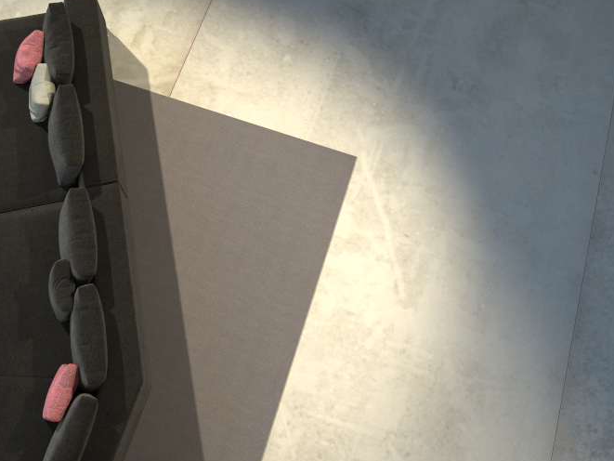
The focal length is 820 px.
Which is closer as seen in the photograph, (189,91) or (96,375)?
(96,375)

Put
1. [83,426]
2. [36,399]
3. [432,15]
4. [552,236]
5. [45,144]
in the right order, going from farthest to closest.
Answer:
[432,15]
[552,236]
[45,144]
[36,399]
[83,426]

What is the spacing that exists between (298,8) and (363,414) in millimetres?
3239

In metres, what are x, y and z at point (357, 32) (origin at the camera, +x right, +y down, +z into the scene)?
(0.42, -1.65, 6.69)

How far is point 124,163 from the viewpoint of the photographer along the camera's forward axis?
632 cm

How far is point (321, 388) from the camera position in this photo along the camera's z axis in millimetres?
5984

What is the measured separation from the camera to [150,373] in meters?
5.76

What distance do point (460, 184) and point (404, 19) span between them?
1.50 meters

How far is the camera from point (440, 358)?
6.06 metres

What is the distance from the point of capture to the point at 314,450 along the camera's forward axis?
5.88m

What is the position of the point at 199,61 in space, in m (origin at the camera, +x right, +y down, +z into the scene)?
(-0.88, -1.37, 6.56)

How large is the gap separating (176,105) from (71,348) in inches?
80.0

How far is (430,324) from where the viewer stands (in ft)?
20.1

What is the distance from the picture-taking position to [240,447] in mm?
5863

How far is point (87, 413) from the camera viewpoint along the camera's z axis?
5143mm

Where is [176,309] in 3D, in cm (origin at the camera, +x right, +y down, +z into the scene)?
(-93, 55, 607)

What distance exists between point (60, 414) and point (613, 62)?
16.4 feet

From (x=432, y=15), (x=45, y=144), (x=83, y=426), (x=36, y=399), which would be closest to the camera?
(x=83, y=426)

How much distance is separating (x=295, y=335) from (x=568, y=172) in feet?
8.19

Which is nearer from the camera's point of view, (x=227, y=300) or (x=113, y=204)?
(x=113, y=204)

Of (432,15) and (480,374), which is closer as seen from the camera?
(480,374)

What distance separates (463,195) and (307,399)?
75.0 inches

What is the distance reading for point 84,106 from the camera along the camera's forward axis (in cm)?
583
